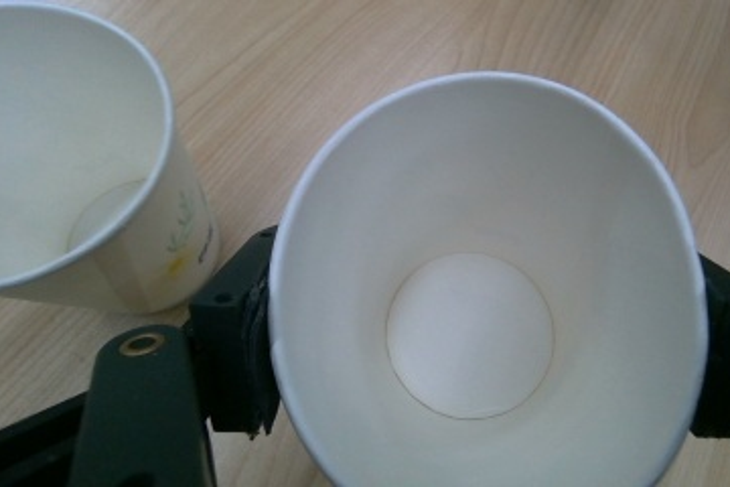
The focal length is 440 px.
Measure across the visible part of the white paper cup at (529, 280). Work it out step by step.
Real size ~ 7.2 cm
Edges: (270, 280), (702, 280)
Size in pixels = 702 - 270 = 432 px
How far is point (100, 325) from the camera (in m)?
0.16
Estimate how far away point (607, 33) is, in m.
0.24
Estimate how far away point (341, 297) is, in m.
0.09
